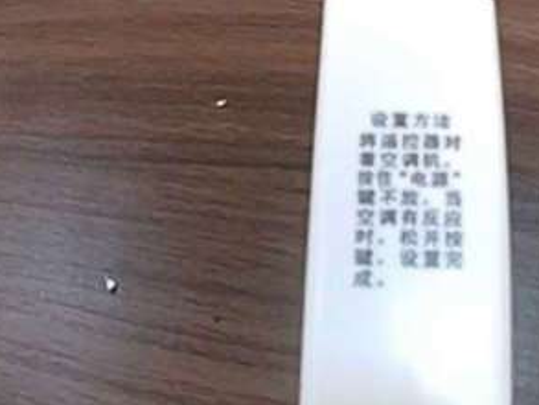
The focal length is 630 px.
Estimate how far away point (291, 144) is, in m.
0.12
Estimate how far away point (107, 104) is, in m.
0.12
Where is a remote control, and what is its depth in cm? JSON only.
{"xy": [403, 402], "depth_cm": 8.0}
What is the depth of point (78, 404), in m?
0.11
